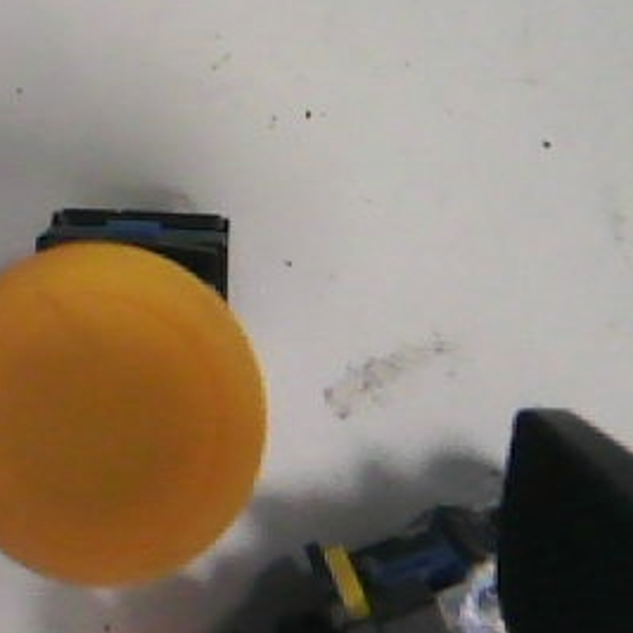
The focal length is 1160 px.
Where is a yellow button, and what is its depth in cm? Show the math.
Location: (100, 401)
Edge pixels: (100, 245), (100, 584)
Apparent size = 584 - 245 = 339 px
Physical size: about 4.2 cm
Depth = focal length * physical size / apparent size = 1160 * 4.2 / 339 = 14.4 cm
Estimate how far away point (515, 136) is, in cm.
21.5
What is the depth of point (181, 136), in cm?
21.8
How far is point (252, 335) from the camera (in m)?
0.22
